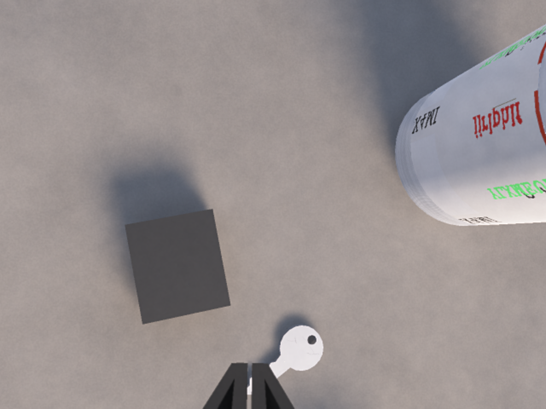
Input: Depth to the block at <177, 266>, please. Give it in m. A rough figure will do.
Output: Around 0.18 m.
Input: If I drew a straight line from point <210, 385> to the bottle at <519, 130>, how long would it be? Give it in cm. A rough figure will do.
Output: That's roughly 15 cm.
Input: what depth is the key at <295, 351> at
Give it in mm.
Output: It's 200 mm away.
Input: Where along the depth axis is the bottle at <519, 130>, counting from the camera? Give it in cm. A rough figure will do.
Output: Depth: 14 cm.
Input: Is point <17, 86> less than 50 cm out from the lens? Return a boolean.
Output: True
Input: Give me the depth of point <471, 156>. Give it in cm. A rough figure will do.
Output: Point <471, 156> sits about 17 cm away.
